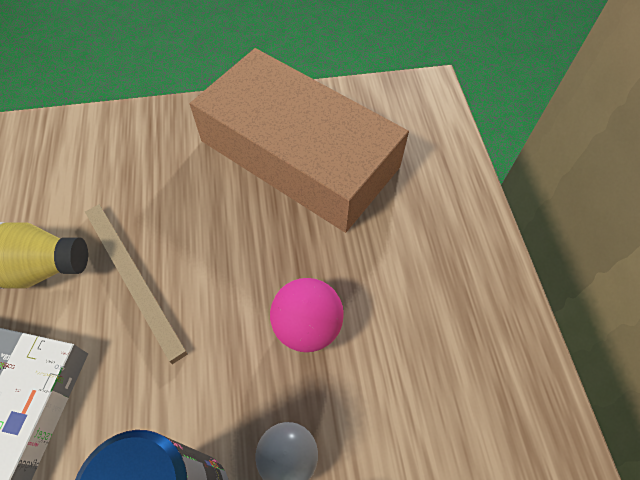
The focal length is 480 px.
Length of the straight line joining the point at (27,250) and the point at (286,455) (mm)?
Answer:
253
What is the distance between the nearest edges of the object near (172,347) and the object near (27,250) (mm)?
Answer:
14
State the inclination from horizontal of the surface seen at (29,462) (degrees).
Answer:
90
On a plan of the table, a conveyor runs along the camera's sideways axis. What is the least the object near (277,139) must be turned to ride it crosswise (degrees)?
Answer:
54
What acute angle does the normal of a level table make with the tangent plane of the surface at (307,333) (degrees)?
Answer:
41
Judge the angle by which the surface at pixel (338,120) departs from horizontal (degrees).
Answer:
0
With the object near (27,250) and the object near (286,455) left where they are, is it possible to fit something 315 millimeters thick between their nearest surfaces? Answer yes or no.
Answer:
No
